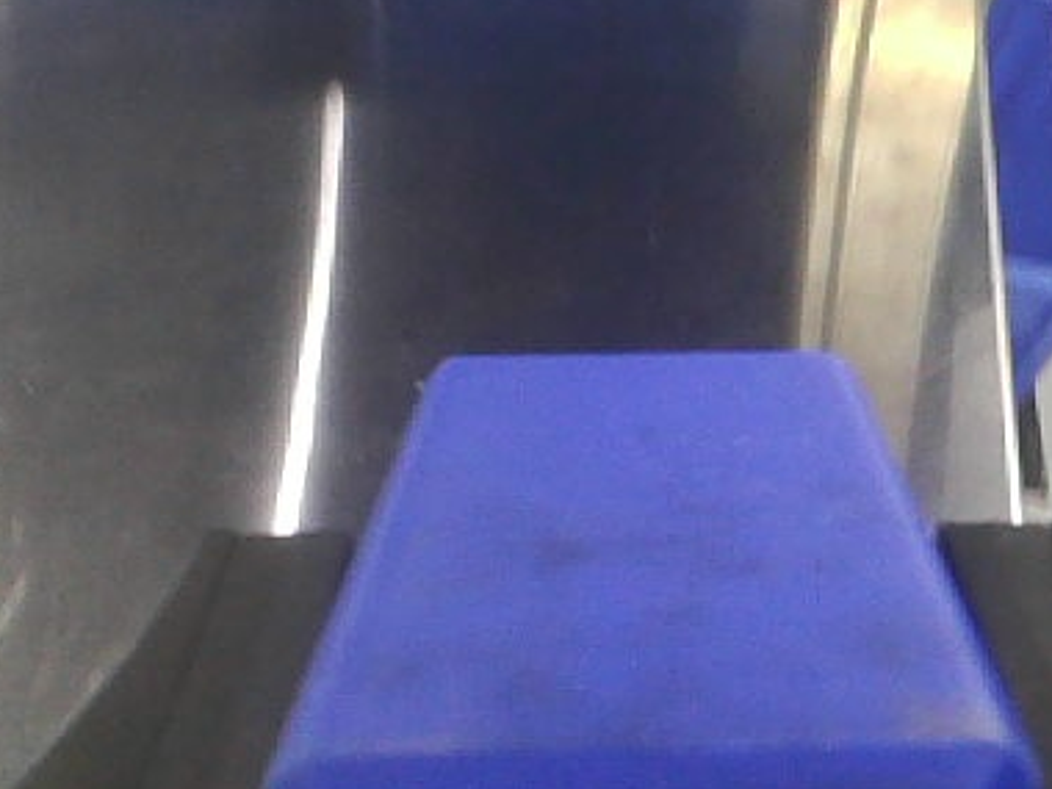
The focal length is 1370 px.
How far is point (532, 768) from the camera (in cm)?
7.1
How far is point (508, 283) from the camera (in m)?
0.384
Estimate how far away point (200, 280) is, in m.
0.382
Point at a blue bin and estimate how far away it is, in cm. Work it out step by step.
Position in the image: (654, 693)
Edges: (316, 656), (984, 656)
Size in pixels = 984 − 316 = 668 px
Physical size ≈ 3.9 cm
Distance = focal length × physical size ÷ size in pixels = 1370 × 3.9 ÷ 668 = 8.0 cm
